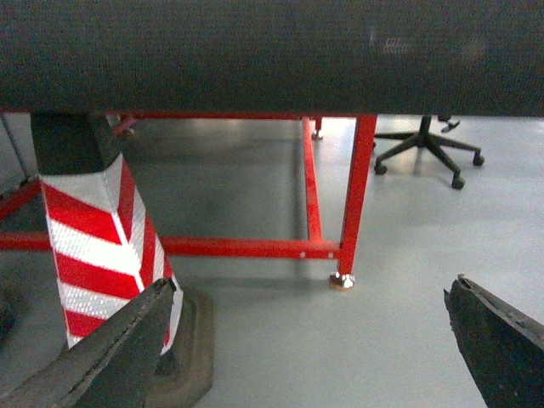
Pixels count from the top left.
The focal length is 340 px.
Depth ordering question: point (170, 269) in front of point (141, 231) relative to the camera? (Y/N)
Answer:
N
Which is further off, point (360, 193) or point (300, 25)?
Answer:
Point (360, 193)
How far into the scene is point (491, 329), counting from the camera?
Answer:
3.2 inches
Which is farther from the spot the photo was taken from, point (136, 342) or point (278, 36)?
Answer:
Point (278, 36)
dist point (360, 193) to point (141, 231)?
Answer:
21.0 inches
